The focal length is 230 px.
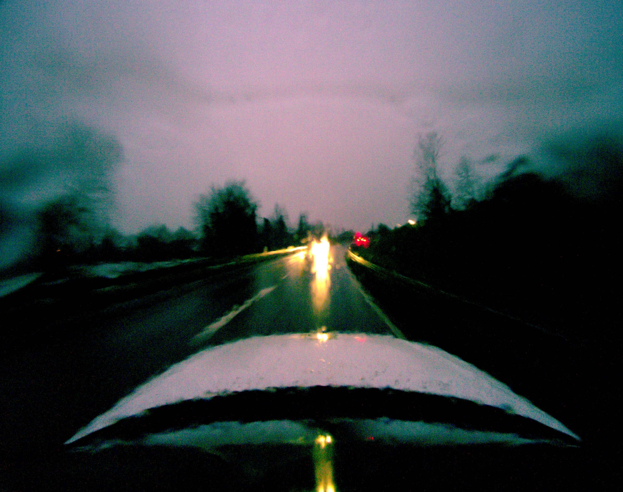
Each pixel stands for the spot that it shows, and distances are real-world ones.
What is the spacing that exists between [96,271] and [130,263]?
11.9 ft

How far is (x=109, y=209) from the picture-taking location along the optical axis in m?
9.20

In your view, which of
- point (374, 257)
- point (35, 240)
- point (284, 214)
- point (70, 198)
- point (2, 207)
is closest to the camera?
point (70, 198)

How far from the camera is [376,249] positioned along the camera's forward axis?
30.7m

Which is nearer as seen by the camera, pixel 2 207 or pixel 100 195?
pixel 100 195

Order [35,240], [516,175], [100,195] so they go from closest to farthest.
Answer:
1. [100,195]
2. [516,175]
3. [35,240]

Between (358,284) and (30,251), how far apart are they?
23305 millimetres

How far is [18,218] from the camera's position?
53.6 feet

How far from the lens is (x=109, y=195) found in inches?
350

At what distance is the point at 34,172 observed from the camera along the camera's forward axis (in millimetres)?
8160

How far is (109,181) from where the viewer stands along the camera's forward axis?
8.88 m

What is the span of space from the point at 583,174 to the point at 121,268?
3225cm

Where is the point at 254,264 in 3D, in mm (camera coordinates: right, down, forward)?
(-4554, 1485, 17384)

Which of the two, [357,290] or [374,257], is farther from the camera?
[374,257]

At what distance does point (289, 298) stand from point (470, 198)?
19.4 metres

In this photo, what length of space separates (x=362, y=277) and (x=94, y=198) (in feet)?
38.7

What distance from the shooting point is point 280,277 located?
1086 centimetres

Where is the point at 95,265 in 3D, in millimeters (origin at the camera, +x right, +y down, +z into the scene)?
(-19761, 1839, 20867)

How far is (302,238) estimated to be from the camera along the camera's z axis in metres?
53.3

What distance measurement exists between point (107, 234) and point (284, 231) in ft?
96.8

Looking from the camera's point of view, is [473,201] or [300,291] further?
[473,201]

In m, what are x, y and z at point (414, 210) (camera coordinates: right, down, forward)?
(13.97, -4.70, 32.90)

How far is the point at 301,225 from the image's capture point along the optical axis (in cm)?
5307
